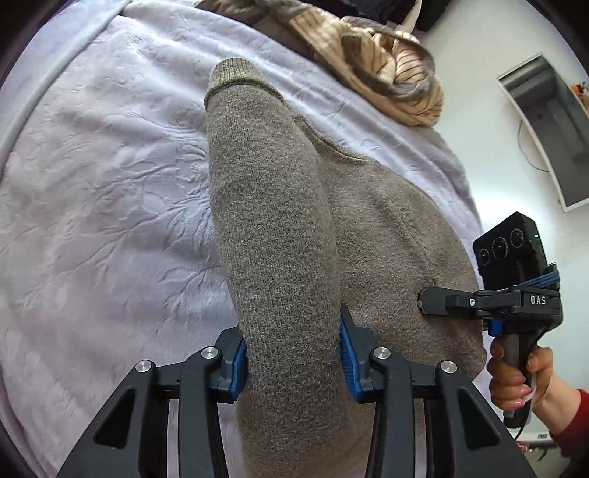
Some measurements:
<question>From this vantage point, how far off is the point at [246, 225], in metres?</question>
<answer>0.10 m.</answer>
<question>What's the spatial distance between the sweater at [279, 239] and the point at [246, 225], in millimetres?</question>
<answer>16 mm.</answer>
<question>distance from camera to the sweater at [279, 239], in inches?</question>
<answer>4 in.</answer>
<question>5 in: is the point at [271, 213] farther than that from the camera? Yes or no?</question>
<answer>No.</answer>
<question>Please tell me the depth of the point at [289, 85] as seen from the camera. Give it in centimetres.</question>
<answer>26 cm.</answer>
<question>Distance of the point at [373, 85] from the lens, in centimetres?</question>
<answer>32 cm.</answer>
